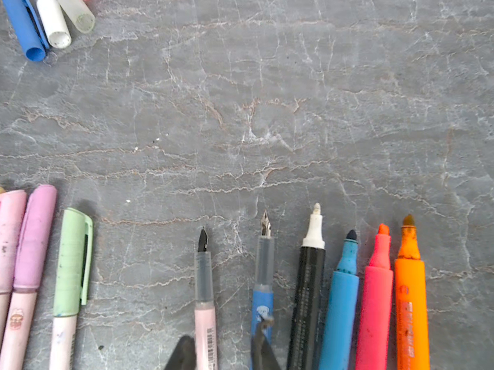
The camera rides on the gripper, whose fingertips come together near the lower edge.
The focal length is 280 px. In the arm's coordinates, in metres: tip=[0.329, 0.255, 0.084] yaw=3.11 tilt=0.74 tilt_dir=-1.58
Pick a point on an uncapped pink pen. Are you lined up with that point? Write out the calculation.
Uncapped pink pen: at (205, 320)
Spot straight below the gripper: (221, 322)
Gap right in the picture ~ -0.008 m
Gap up in the picture ~ 0.003 m
Picture right, in the arm's axes = (cos(yaw), sin(yaw)) = (cos(3.11), sin(3.11)) = (-1.000, 0.032)
Picture up, in the arm's axes = (-sin(yaw), cos(yaw)) = (-0.032, -1.000)
Move = gap right * picture right + gap up * picture up = -0.008 * (-1.000, 0.032) + 0.003 * (-0.032, -1.000) = (0.008, -0.003) m
New position = tip + move = (0.329, 0.255) + (0.008, -0.003) = (0.337, 0.252) m
Length of the move = sqrt(0.008**2 + (-0.003)**2) = 0.009 m
Lined up (within 0.02 m)? 0.009 < 0.02, so yes
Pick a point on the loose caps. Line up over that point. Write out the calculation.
Loose caps: at (53, 17)
Spot straight below the gripper: (221, 322)
Gap right in the picture ~ -0.121 m
Gap up in the picture ~ 0.190 m
Picture right, in the arm's axes = (cos(yaw), sin(yaw)) = (cos(3.11), sin(3.11)) = (-1.000, 0.032)
Picture up, in the arm's axes = (-sin(yaw), cos(yaw)) = (-0.032, -1.000)
Move = gap right * picture right + gap up * picture up = -0.121 * (-1.000, 0.032) + 0.190 * (-0.032, -1.000) = (0.115, -0.194) m
New position = tip + move = (0.329, 0.255) + (0.115, -0.194) = (0.444, 0.061) m
Length of the move = sqrt(0.115**2 + (-0.194)**2) = 0.226 m
Already lined up (within 0.02 m)? 0.226 >= 0.02, so no
